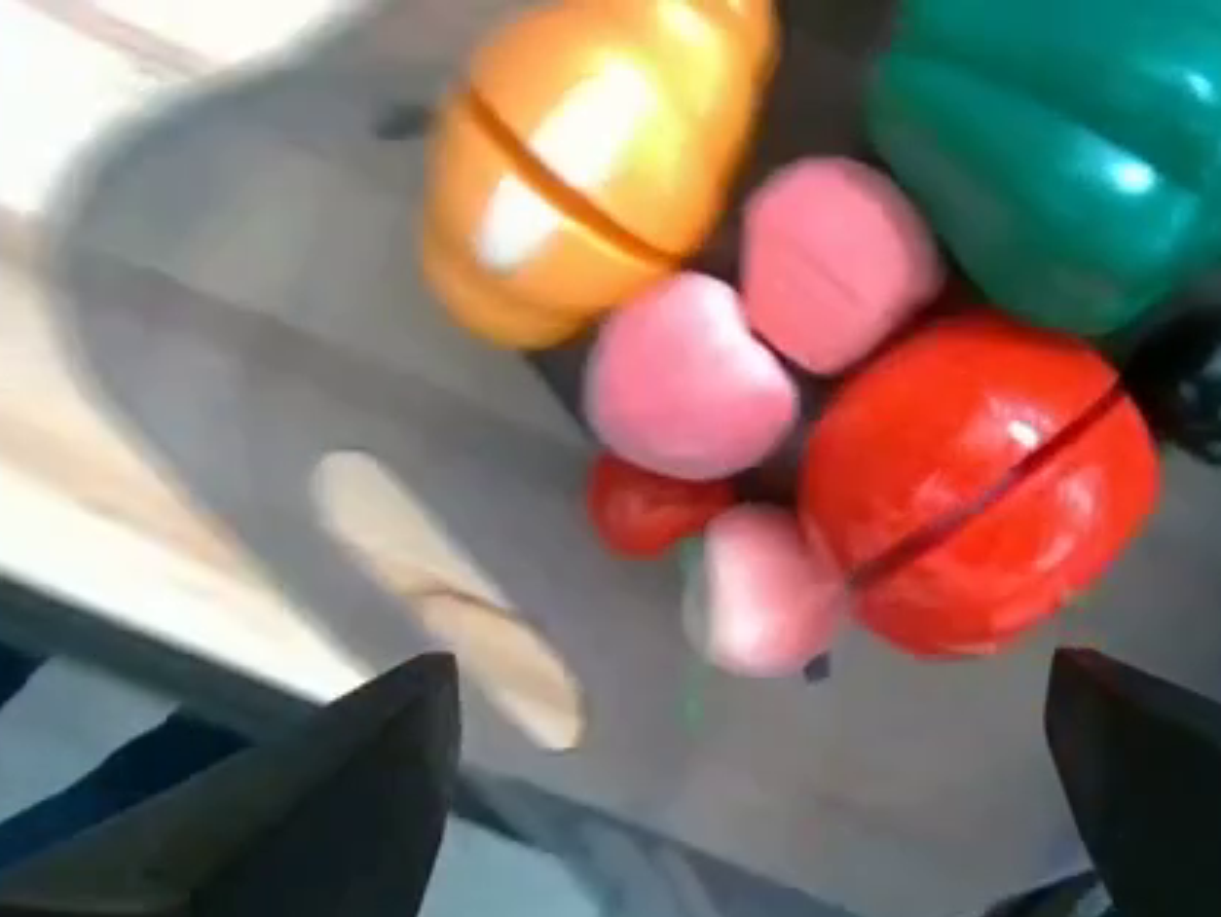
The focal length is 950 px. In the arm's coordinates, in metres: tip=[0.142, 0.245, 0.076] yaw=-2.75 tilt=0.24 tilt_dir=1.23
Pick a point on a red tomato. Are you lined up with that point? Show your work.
Red tomato: at (980, 480)
Where the gripper would land: (797, 447)
Error right in the picture ~ 0.026 m
Error up in the picture ~ 0.009 m (measured in the arm's xy plane; from this camera angle, the point appears below the landing spot)
Picture right, in the arm's axes = (cos(yaw), sin(yaw)) = (cos(-2.75), sin(-2.75)) = (-0.924, -0.382)
Picture up, in the arm's axes = (-sin(yaw), cos(yaw)) = (0.382, -0.924)
Move = error right * picture right + error up * picture up = 0.026 * (-0.924, -0.382) + 0.009 * (0.382, -0.924) = (-0.021, -0.018) m
Target = tip + move = (0.142, 0.245) + (-0.021, -0.018) = (0.121, 0.227) m
Distance to move = sqrt((-0.021)**2 + (-0.018)**2) = 0.028 m
Lined up (within 0.02 m)? 0.028 >= 0.02, so no
